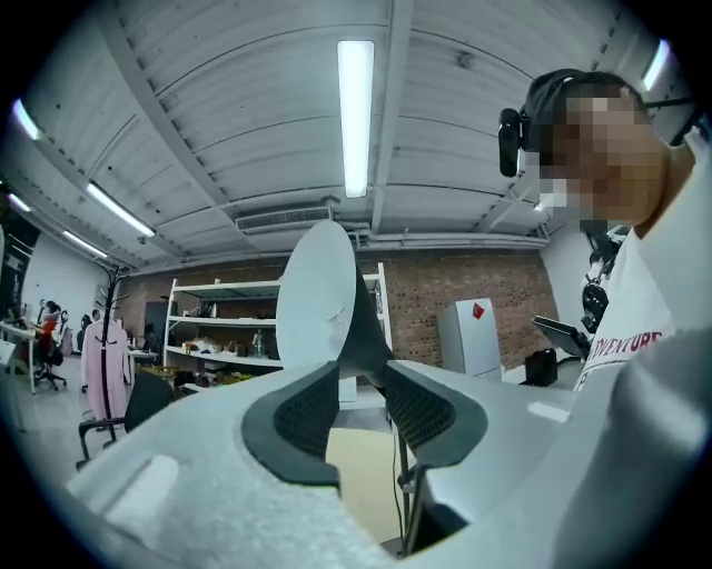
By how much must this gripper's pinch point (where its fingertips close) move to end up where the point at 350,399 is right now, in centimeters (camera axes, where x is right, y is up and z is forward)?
(-6.9, -106.0, 127.6)

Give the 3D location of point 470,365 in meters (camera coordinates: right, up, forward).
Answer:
(1.186, -0.886, 1.469)

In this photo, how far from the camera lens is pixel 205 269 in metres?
2.488

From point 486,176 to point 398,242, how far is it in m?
1.444

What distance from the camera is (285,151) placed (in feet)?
4.231

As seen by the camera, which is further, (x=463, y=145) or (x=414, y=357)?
(x=414, y=357)

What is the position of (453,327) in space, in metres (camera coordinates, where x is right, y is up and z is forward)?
(1.095, -0.526, 1.732)

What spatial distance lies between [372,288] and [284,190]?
162.9cm

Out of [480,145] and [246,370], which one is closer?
[480,145]

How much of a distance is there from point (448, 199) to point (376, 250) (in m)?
1.275

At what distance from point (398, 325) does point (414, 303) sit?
1.247 ft

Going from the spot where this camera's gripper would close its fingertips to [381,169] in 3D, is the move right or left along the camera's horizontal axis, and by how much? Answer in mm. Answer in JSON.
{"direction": "right", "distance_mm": 210}

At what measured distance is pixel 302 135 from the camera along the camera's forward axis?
3.800 feet

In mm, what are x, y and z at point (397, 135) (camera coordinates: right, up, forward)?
(362, 1325, 1207)

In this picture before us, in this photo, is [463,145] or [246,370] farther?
[246,370]

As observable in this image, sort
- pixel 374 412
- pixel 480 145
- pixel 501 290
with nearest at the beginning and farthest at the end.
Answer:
pixel 480 145
pixel 374 412
pixel 501 290

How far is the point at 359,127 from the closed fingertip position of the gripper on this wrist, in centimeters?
130.6

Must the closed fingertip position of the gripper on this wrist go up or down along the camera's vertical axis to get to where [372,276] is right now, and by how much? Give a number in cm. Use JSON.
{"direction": "up", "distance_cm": 11.0}

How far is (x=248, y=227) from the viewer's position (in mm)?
1871

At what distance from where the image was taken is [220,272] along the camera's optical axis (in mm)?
2455

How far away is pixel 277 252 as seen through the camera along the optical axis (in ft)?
7.883

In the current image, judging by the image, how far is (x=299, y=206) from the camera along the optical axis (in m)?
2.022

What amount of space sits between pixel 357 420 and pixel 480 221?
3482 millimetres

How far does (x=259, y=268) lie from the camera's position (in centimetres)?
246.2

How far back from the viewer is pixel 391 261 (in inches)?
98.93

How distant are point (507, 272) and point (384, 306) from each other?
259.1 centimetres

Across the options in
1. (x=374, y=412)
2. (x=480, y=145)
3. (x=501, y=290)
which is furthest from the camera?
(x=501, y=290)
